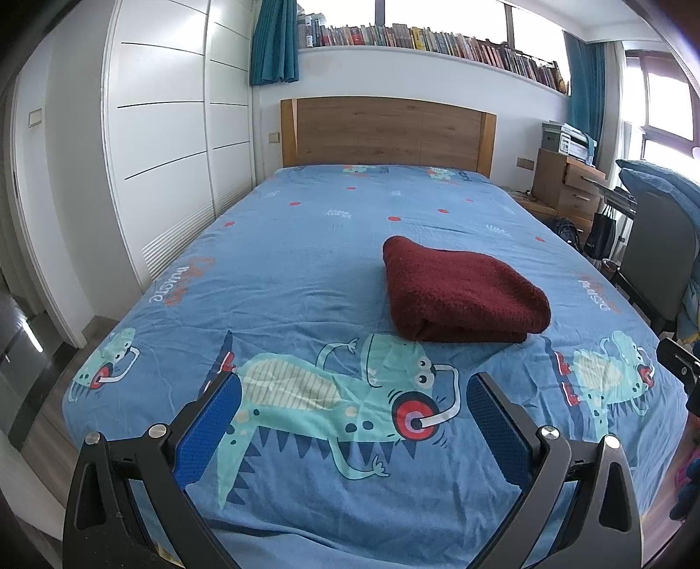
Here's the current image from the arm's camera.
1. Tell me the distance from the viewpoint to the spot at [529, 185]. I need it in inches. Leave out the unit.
70.1
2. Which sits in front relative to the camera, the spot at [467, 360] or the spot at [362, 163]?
spot at [467, 360]
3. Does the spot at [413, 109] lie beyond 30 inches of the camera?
yes
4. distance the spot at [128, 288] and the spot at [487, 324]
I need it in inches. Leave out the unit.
47.8
